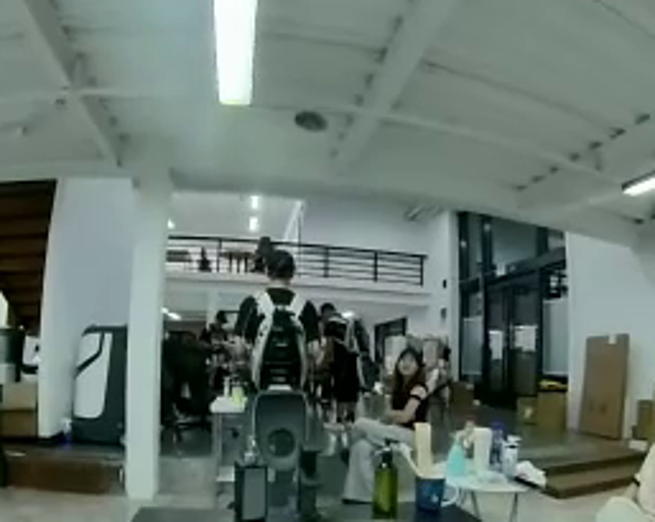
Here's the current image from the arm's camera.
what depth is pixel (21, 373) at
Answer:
~330.1 cm.
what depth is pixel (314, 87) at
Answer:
~262.5 cm.
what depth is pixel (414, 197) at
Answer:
~362.8 cm.
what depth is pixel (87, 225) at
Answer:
~341.0 cm.
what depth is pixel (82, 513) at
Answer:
~198.5 cm.
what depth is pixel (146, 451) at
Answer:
~251.7 cm.
